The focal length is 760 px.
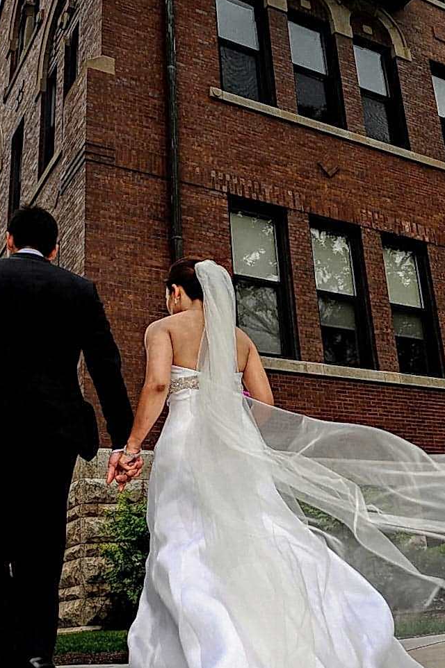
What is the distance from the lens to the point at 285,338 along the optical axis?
35.6 ft

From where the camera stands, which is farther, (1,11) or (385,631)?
(1,11)

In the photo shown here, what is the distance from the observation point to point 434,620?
269 centimetres

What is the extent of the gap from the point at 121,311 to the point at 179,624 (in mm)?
6973

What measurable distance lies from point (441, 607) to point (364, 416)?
8.12m

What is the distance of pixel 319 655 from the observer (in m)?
2.29

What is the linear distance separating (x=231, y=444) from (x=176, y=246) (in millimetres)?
7165

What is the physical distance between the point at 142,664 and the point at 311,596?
3.12 ft

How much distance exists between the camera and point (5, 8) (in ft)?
58.3

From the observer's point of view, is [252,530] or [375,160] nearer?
[252,530]

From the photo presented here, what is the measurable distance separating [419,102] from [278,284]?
5150mm

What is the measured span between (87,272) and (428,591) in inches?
293

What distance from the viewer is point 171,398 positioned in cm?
355

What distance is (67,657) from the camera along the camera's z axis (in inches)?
268

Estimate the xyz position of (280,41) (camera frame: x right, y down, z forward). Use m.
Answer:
(0.98, -4.85, 12.52)

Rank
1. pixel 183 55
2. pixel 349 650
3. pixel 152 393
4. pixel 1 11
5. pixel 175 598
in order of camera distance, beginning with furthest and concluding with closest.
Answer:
pixel 1 11 → pixel 183 55 → pixel 152 393 → pixel 175 598 → pixel 349 650

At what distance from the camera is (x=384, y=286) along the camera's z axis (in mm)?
11689

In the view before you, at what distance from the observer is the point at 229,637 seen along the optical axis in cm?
253

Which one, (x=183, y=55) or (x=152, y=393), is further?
(x=183, y=55)

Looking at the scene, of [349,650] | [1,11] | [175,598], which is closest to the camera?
[349,650]

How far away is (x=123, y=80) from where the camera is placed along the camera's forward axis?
35.6 feet

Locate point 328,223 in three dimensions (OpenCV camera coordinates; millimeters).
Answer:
(1664, -1728, 11709)

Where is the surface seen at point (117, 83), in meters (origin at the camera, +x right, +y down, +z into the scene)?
(-1.44, -3.49, 10.77)
